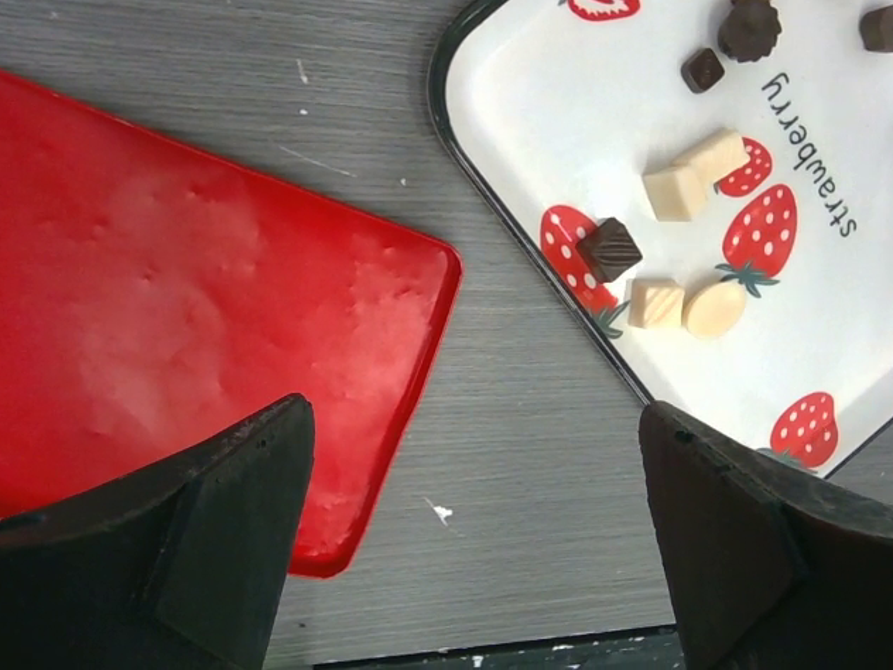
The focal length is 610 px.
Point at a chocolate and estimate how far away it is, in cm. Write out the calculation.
Position in the image: (606, 249)
Edges: (593, 230), (625, 272)
Size in pixels = √((625 − 593)² + (272 − 230)²) = 53 px
True size ≈ 2.7 cm
Depth = focal length × true size / size in pixels = 610 × 2.7 / 53 = 31.1 cm
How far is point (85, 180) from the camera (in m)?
0.27
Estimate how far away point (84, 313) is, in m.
0.29
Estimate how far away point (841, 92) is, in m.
0.34
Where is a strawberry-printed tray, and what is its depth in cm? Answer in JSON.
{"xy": [873, 228], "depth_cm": 36.7}
